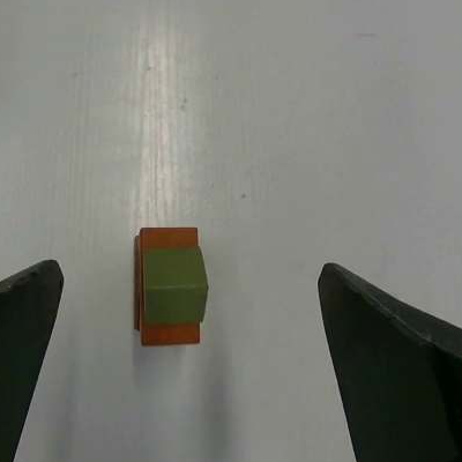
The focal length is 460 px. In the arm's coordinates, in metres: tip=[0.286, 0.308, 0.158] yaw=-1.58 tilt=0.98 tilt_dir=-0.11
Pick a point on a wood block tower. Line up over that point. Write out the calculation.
Wood block tower: at (171, 300)
Spot straight below the gripper: (170, 269)
Error right in the image ≈ 0.000 m
Error up in the image ≈ -0.015 m
Image right, in the arm's axes = (cos(yaw), sin(yaw)) = (cos(-1.58), sin(-1.58)) = (-0.009, -1.000)
Image up, in the arm's axes = (-sin(yaw), cos(yaw)) = (1.000, -0.009)
Move = error right × image right + error up × image up = 0.000 × (-0.009, -1.000) + (-0.015) × (1.000, -0.009) = (-0.015, 0.000) m
Goal = tip + move = (0.286, 0.308) + (-0.015, 0.000) = (0.271, 0.308) m
Length of the move = √((-0.015)² + 0.000²) = 0.015 m
Lined up before moving (within 0.02 m)? 0.015 < 0.02, so yes
